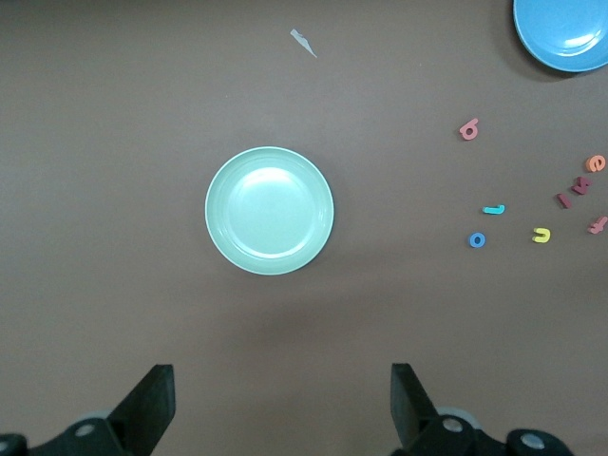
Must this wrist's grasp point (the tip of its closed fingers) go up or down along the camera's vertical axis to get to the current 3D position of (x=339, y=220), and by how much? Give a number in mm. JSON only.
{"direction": "up", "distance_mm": 80}

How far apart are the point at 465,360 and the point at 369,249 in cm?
25.9

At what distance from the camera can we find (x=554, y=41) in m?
0.556

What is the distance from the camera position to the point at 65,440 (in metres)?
0.099

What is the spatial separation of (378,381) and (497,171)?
1.314 ft

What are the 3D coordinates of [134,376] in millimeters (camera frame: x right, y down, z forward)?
(-294, 246, 622)

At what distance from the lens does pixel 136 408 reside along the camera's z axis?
11.7 centimetres

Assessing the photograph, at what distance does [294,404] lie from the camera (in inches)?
24.94

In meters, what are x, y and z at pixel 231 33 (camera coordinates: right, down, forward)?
(-0.114, -0.300, 0.552)

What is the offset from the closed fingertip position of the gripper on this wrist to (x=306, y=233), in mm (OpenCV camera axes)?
(9, -61, 425)

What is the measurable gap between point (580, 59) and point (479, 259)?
1.111ft

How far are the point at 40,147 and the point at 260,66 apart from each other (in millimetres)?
367

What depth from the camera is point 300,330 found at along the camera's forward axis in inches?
24.25

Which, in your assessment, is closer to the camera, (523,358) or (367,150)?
(367,150)

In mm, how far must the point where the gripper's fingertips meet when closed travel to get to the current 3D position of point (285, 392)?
514

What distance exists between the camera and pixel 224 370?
0.624 metres

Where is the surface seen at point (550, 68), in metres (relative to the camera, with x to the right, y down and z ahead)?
(0.379, -0.254, 0.568)

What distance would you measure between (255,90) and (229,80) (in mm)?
42

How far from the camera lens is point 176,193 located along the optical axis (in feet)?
1.913

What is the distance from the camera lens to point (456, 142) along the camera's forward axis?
0.580 m

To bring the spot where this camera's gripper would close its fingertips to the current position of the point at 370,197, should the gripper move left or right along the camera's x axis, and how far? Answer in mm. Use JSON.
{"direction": "right", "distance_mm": 113}

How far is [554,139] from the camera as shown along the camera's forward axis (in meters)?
0.582

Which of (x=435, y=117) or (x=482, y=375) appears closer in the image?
(x=435, y=117)

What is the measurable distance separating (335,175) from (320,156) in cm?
3.8
